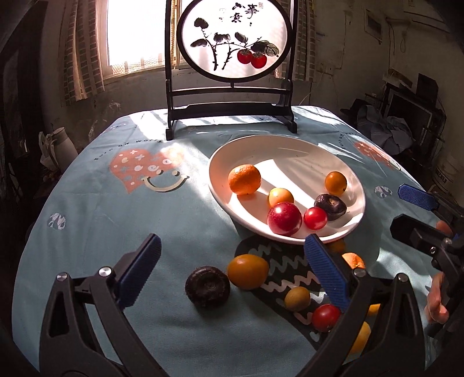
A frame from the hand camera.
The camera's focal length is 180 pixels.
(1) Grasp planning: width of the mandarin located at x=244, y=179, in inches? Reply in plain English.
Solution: The physical width of the mandarin located at x=244, y=179 comes out to 1.8 inches.
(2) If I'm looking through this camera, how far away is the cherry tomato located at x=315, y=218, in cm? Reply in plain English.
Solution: The z-distance from the camera to the cherry tomato located at x=315, y=218 is 19.8 centimeters.
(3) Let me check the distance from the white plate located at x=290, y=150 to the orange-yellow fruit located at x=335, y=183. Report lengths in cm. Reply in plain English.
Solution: As the crow flies, the white plate located at x=290, y=150 to the orange-yellow fruit located at x=335, y=183 is 13.8 centimeters.
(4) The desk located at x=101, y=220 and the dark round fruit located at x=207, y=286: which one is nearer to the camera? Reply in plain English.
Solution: Of the desk located at x=101, y=220 and the dark round fruit located at x=207, y=286, the camera is closer to the dark round fruit.
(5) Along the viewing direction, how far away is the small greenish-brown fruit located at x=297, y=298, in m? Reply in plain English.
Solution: The camera is separated from the small greenish-brown fruit located at x=297, y=298 by 0.134 meters.
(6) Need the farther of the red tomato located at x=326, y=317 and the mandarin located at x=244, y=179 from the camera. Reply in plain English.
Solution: Out of the red tomato located at x=326, y=317 and the mandarin located at x=244, y=179, the one further from the camera is the mandarin.
